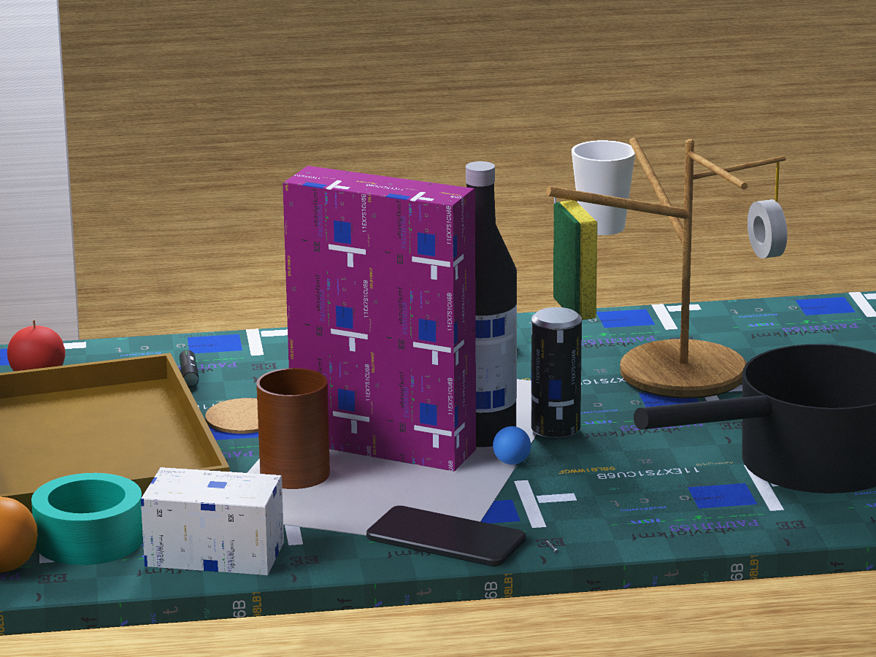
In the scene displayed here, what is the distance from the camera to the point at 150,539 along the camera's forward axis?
8.534 feet

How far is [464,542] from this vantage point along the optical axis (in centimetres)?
263.6

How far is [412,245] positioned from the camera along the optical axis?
272.7cm

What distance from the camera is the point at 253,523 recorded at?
8.449 feet

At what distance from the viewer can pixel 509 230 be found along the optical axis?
5.40 m

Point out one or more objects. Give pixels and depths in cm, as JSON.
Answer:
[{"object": "phone", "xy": [446, 535], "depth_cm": 265.0}]

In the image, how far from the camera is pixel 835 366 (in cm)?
287.1

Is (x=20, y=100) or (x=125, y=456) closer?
(x=125, y=456)

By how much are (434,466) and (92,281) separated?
2448 millimetres

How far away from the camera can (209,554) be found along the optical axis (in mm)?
2596

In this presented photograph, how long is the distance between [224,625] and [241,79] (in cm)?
267.4

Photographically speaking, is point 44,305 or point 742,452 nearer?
point 742,452

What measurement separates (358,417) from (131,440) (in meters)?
0.25

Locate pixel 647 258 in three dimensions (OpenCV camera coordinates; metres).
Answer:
(0.406, -0.137, 5.247)

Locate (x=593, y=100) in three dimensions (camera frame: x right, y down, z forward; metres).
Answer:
(0.357, -0.523, 6.188)

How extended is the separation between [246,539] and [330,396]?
0.29m

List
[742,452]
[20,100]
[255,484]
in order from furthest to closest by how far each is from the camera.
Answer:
[20,100] > [742,452] > [255,484]

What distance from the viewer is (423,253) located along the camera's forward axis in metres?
2.73
